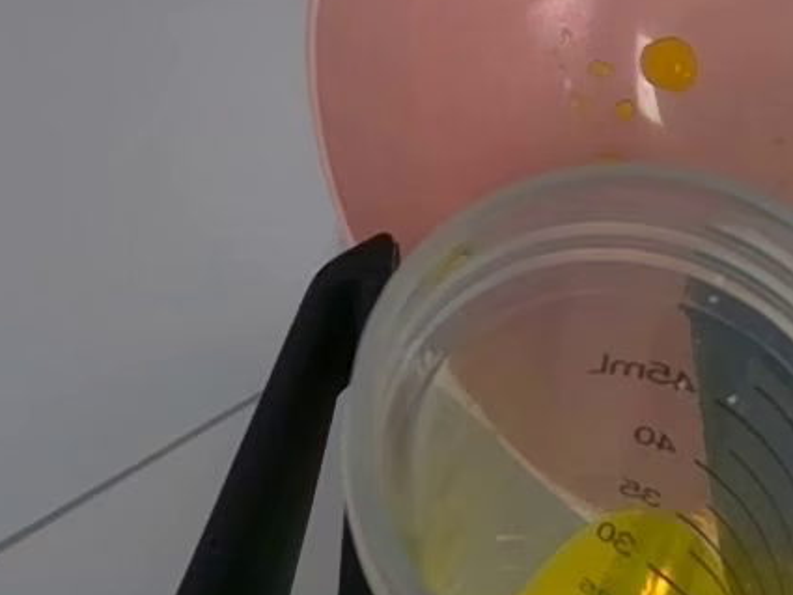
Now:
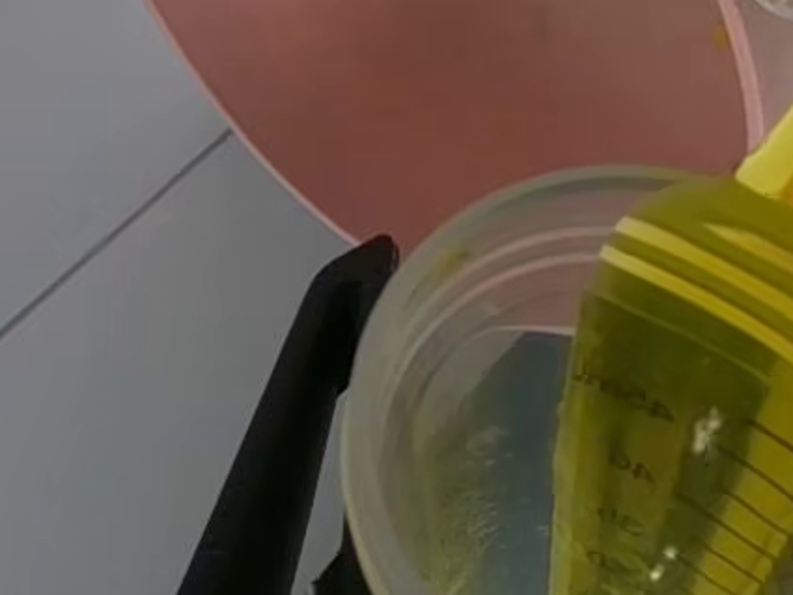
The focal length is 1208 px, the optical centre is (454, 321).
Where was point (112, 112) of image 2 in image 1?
[232, 306]
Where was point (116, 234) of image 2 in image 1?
[204, 430]
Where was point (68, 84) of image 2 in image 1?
[201, 268]
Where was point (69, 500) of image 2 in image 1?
out of view
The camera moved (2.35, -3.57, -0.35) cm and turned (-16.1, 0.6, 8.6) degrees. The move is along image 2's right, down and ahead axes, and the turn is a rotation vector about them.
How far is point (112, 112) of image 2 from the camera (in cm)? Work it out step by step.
Same point in image 1: (232, 306)
Lens distortion: small
Without the rotation = (232, 306) rotated by (16.1, -0.6, -8.6) degrees = (184, -6)
Disparity in y = -6 - 112 = -118 px
Pixels from centre = -6 - 321 = -327 px
Depth = (focal length * move down - pixels from centre * move ahead) / disparity = (1208 * (-3.57) - (-327) * (-0.35)) / (-118) = (-4312.56 - 114.45) / (-118) = -4427.01 / (-118) = 37.5 cm
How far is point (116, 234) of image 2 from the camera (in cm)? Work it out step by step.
Same point in image 1: (204, 430)
Lens distortion: small
Without the rotation = (204, 430) rotated by (16.1, -0.6, -8.6) degrees = (182, 127)
Disparity in y = 127 - 234 = -107 px
Pixels from centre = 127 - 321 = -194 px
Depth = (focal length * move down - pixels from centre * move ahead) / disparity = (1208 * (-3.57) - (-194) * (-0.35)) / (-107) = (-4312.56 - 67.9) / (-107) = -4380.46 / (-107) = 40.9 cm
